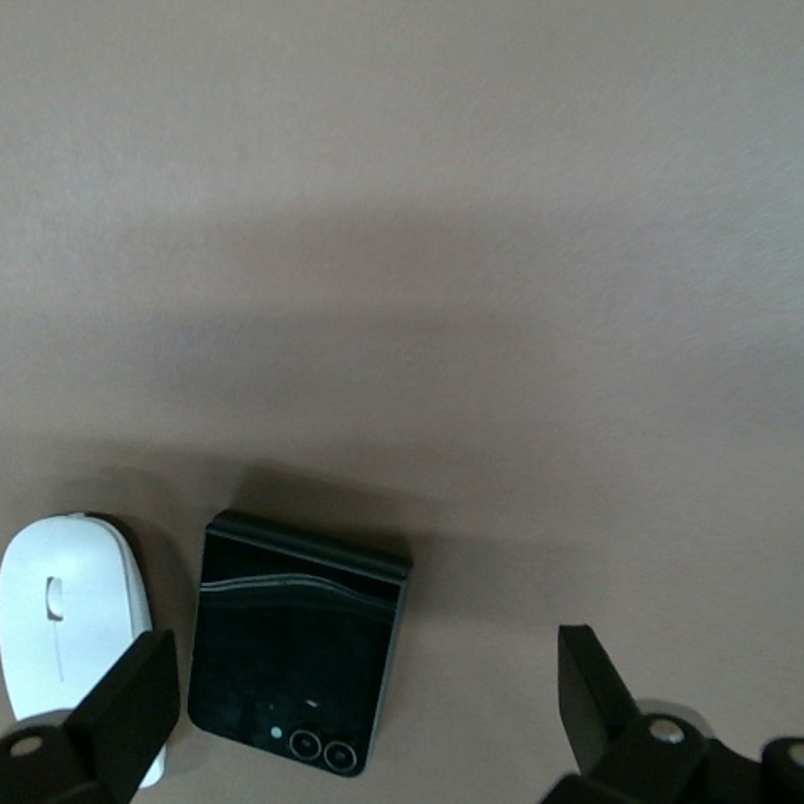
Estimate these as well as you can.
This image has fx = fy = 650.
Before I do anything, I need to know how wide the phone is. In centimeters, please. approximately 6.8 centimeters
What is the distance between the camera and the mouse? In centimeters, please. approximately 22.6 centimeters
